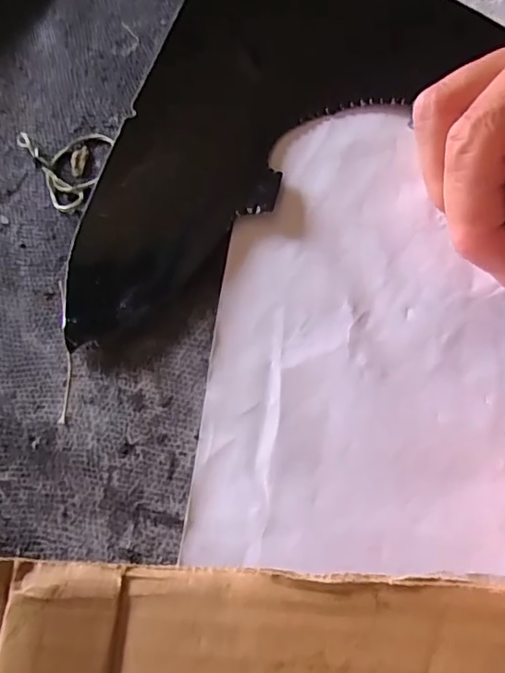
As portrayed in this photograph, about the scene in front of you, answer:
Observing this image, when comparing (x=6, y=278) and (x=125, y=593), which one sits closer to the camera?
(x=125, y=593)

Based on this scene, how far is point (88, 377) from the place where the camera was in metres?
0.173

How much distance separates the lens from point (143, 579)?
142 mm

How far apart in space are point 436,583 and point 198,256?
12.0 cm

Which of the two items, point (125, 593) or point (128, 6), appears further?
point (128, 6)

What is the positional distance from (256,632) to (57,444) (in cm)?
8.1

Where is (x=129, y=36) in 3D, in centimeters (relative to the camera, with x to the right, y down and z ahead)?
(-5.2, -12.6, 22.4)

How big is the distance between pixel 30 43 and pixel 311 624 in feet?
0.807

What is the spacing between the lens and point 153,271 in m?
0.180

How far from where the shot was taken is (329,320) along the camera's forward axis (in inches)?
6.80

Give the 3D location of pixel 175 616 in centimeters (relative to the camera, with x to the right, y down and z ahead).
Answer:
(-2.0, 7.1, 13.6)

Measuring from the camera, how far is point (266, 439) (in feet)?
0.522

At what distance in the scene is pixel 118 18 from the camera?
8.99 inches

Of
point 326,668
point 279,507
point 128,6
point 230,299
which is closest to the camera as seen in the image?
point 326,668

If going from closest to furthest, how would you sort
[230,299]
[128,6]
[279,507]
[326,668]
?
1. [326,668]
2. [279,507]
3. [230,299]
4. [128,6]

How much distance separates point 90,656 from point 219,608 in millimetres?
34

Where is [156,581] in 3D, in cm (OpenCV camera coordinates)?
(-2.5, 6.5, 14.1)

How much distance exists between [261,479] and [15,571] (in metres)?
0.070

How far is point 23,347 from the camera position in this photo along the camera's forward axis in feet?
0.586

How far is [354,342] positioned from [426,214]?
53 millimetres

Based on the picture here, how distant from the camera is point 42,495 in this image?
16.1 cm

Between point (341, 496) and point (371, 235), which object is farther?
point (371, 235)

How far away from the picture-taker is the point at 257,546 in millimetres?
149
